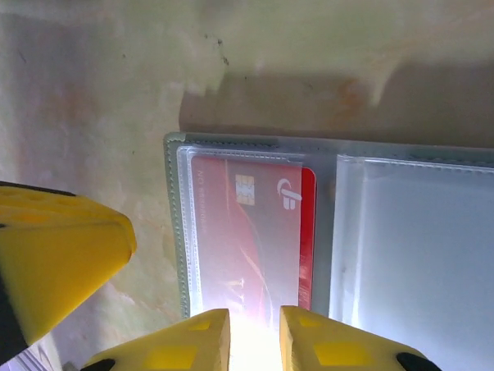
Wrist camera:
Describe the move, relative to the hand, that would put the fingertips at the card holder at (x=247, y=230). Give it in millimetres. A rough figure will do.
3mm left, 10mm up and 37mm forward.
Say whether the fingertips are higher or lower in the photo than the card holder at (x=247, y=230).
Lower.
